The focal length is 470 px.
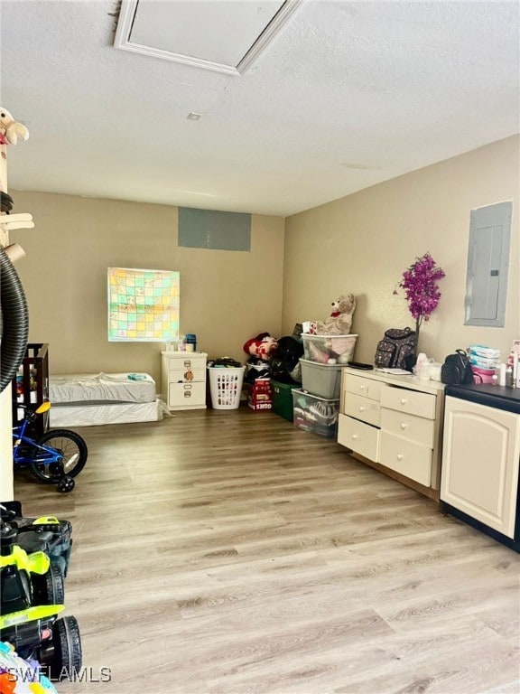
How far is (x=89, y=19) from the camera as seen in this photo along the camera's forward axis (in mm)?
1943

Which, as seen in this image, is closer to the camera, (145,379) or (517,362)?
(517,362)

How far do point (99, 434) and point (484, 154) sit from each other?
404 cm

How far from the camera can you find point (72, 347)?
18.2 feet

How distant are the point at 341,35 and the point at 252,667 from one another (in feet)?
8.37

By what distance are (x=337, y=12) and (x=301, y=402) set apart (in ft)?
11.9

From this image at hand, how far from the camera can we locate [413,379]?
133 inches

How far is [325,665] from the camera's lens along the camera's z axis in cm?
169

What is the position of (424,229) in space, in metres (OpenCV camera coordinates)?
(1.35, -0.96, 3.82)

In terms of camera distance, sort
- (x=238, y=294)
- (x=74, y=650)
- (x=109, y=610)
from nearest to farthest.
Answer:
(x=74, y=650)
(x=109, y=610)
(x=238, y=294)

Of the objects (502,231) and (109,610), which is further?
(502,231)

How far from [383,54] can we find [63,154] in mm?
2749

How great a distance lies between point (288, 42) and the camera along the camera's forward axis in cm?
208

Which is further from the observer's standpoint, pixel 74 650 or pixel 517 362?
pixel 517 362

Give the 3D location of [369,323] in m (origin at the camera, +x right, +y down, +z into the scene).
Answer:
(1.07, -0.22, 4.55)

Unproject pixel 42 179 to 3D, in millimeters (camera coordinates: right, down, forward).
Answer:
(-2176, -1678, 4664)

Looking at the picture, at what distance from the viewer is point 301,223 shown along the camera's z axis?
5.92m

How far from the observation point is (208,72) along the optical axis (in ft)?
7.76

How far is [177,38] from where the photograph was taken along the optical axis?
2039 millimetres

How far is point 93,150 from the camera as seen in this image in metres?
3.67

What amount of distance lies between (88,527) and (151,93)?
8.16ft

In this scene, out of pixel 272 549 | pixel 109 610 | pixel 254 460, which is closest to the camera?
pixel 109 610

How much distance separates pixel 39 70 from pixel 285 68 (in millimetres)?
1267
